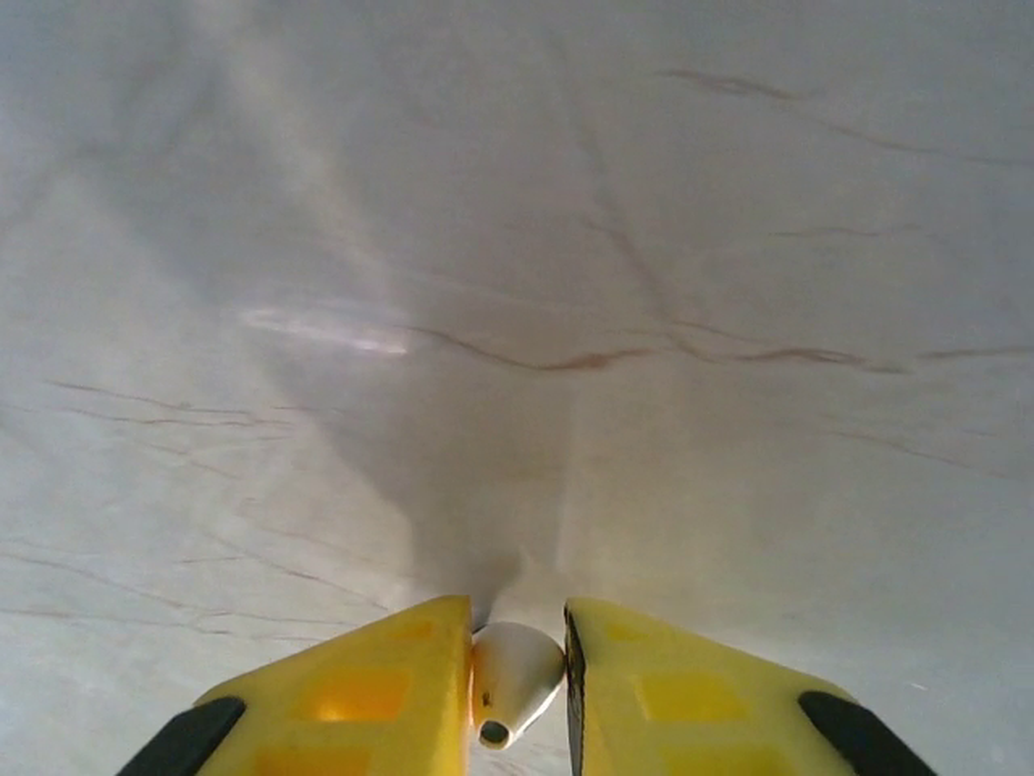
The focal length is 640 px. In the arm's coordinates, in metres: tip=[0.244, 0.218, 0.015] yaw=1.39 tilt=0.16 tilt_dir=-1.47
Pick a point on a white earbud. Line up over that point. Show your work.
White earbud: at (517, 676)
Where the gripper would land: (519, 629)
Gap right in the picture ≈ 0.001 m
Gap up in the picture ≈ -0.001 m
Picture right, in the arm's axes = (cos(yaw), sin(yaw)) = (cos(1.39), sin(1.39)) = (0.180, 0.984)
Picture up, in the arm's axes = (-sin(yaw), cos(yaw)) = (-0.984, 0.180)
Move = gap right × picture right + gap up × picture up = 0.001 × (0.180, 0.984) + (-0.001) × (-0.984, 0.180) = (0.001, 0.001) m
New position = tip + move = (0.244, 0.218) + (0.001, 0.001) = (0.245, 0.219) m
Length of the move = √(0.001² + 0.001²) = 0.001 m
Already lined up (within 0.02 m)? 0.001 < 0.02, so yes
